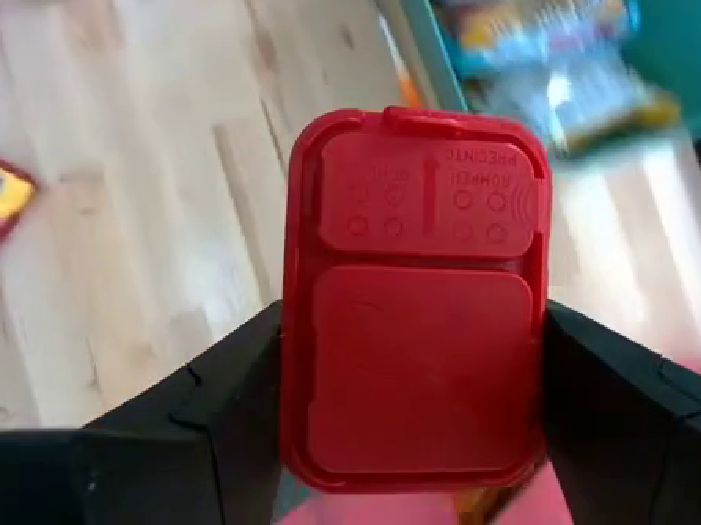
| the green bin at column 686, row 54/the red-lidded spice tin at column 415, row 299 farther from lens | green bin |
